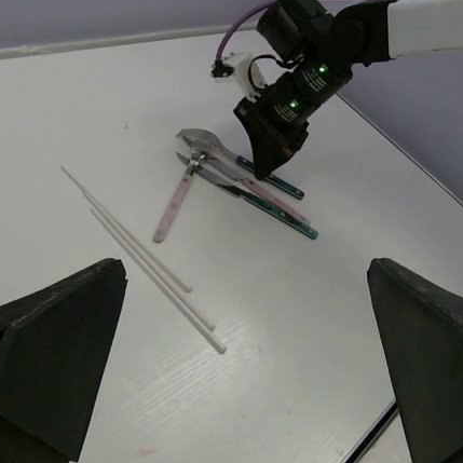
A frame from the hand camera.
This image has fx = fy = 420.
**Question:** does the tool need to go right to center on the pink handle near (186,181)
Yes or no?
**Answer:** No

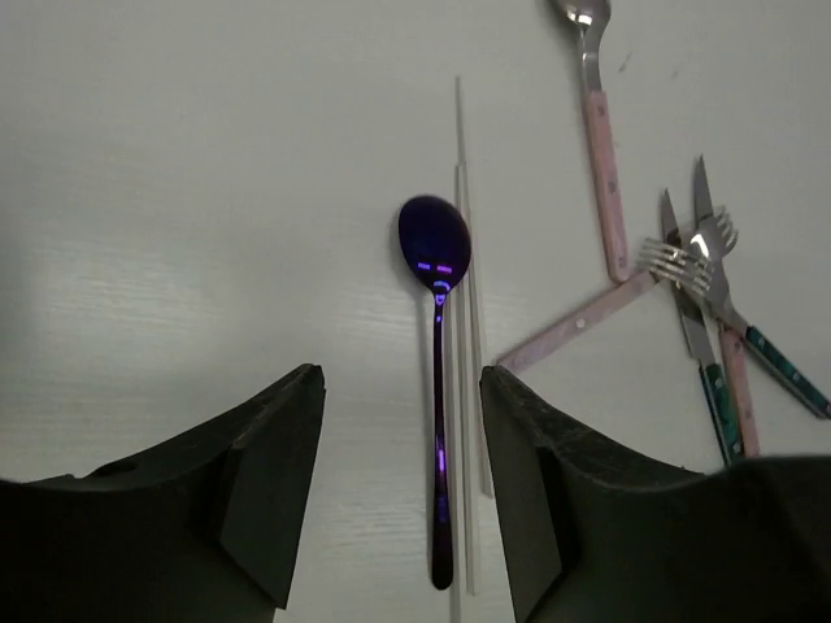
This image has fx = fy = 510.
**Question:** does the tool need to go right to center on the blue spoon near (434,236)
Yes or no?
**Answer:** Yes

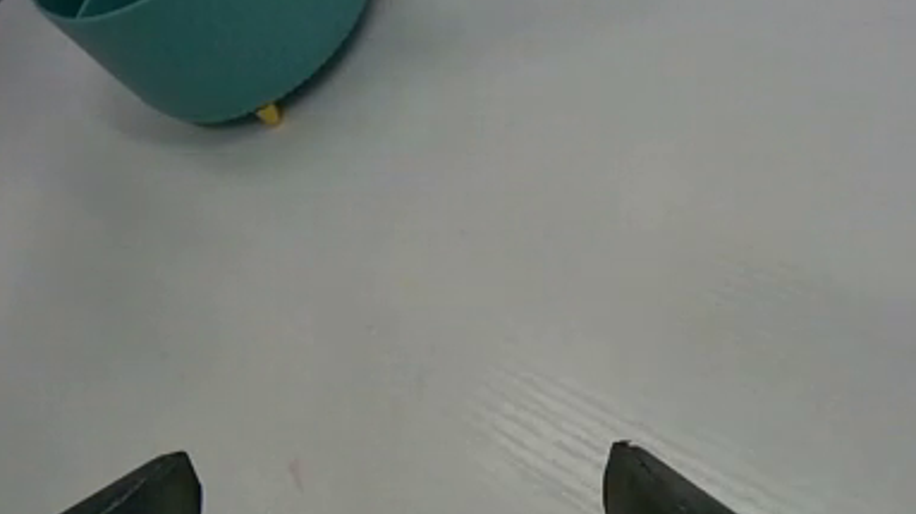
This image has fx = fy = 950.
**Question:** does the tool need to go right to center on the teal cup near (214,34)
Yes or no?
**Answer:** No

